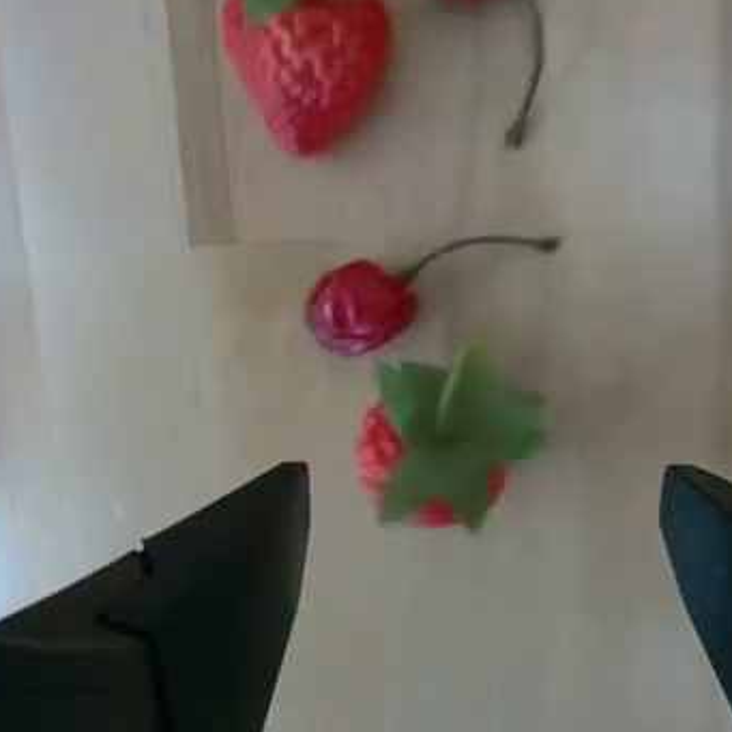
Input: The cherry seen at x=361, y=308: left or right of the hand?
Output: Left
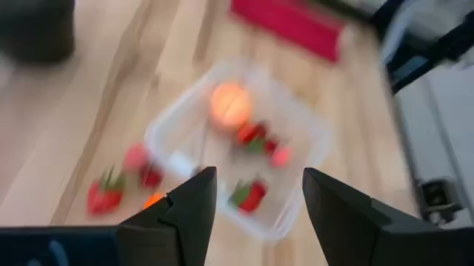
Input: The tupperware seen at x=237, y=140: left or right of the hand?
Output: Left
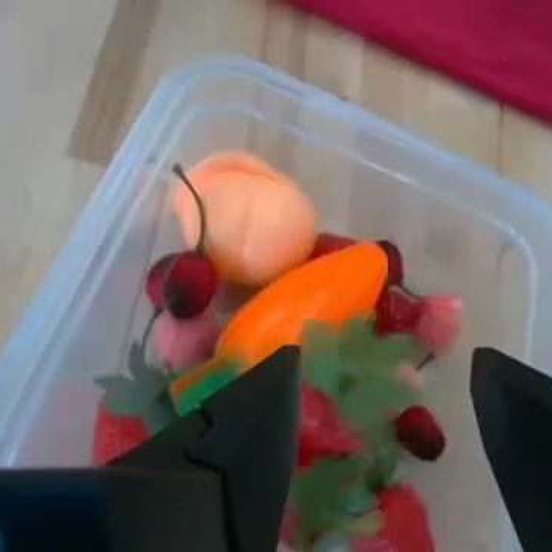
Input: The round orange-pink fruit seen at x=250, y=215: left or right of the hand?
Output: Left
